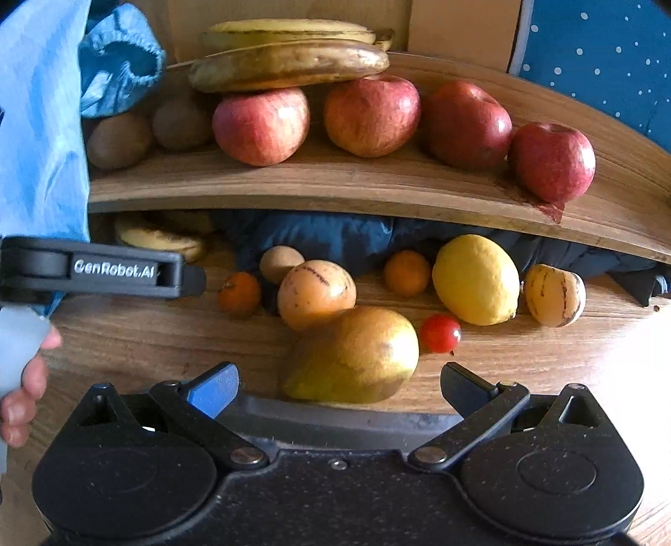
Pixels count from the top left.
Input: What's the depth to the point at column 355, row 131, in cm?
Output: about 18.1 cm
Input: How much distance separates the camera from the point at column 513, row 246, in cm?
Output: about 21.4 cm
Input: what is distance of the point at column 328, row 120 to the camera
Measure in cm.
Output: about 18.8 cm
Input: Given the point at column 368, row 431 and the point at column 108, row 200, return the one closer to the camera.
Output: the point at column 368, row 431
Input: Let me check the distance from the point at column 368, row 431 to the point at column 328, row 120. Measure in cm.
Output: about 19.1 cm
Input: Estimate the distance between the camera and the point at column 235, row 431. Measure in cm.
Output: about 15.2 cm
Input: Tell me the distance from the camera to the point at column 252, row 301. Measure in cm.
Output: about 19.9 cm
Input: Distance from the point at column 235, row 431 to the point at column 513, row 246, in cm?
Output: about 23.0 cm
